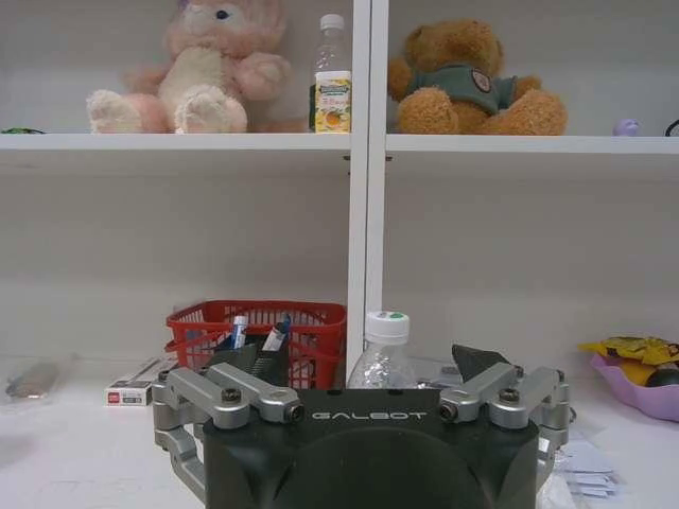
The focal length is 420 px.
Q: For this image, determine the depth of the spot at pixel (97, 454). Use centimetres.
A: 43.3
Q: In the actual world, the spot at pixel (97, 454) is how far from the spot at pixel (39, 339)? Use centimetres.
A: 43.0
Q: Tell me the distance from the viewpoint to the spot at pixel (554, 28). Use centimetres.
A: 65.9
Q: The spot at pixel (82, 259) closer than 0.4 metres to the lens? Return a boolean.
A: false
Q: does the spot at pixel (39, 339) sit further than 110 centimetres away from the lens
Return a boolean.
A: false
